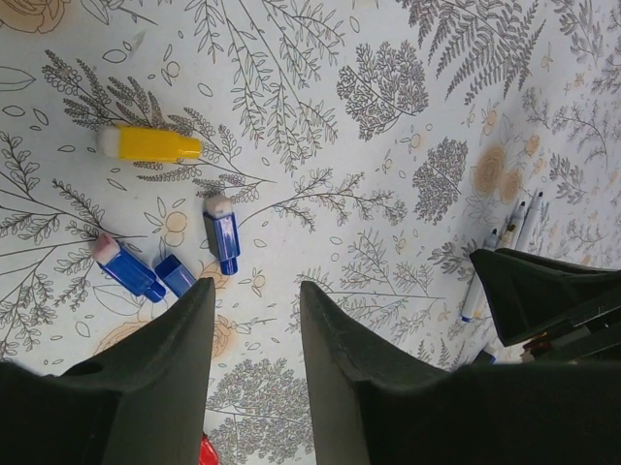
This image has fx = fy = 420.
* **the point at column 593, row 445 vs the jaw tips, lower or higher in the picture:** lower
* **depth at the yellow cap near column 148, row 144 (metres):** 0.167
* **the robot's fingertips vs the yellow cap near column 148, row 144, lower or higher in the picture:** lower
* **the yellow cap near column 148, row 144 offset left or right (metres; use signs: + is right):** -0.045
